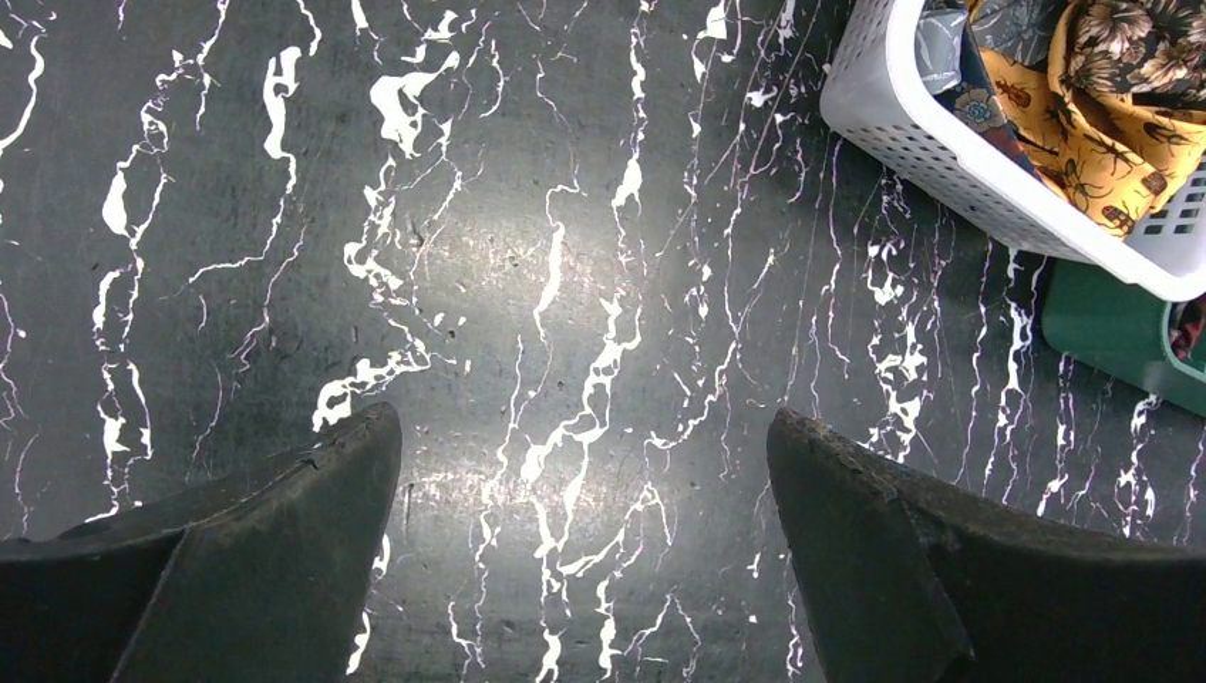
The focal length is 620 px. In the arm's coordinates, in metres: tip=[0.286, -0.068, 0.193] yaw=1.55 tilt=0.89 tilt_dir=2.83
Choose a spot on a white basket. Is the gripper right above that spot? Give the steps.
White basket: pixel (881, 110)
Spot straight below the gripper: (470, 370)
Gap right in the image ≈ 0.195 m
Gap up in the image ≈ 0.132 m
Image right, in the arm's axes = (cos(yaw), sin(yaw)) = (cos(1.55), sin(1.55)) = (0.021, 1.000)
Image up, in the arm's axes = (-sin(yaw), cos(yaw)) = (-1.000, 0.021)
Move = gap right * image right + gap up * image up = 0.195 * (0.021, 1.000) + 0.132 * (-1.000, 0.021) = (-0.128, 0.198) m
Target = tip + move = (0.286, -0.068) + (-0.128, 0.198) = (0.158, 0.130) m
Distance to move = sqrt((-0.128)^2 + 0.198^2) = 0.236 m
Lined up (within 0.02 m)? 0.236 >= 0.02, so no
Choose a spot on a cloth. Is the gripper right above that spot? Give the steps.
Cloth: pixel (1111, 148)
Spot straight below the gripper: (470, 370)
Gap right in the image ≈ 0.326 m
Gap up in the image ≈ 0.118 m
Image right, in the arm's axes = (cos(yaw), sin(yaw)) = (cos(1.55), sin(1.55)) = (0.021, 1.000)
Image up, in the arm's axes = (-sin(yaw), cos(yaw)) = (-1.000, 0.021)
Move = gap right * image right + gap up * image up = 0.326 * (0.021, 1.000) + 0.118 * (-1.000, 0.021) = (-0.111, 0.328) m
Target = tip + move = (0.286, -0.068) + (-0.111, 0.328) = (0.175, 0.260) m
Distance to move = sqrt((-0.111)^2 + 0.328^2) = 0.346 m
Lined up (within 0.02 m)? 0.346 >= 0.02, so no
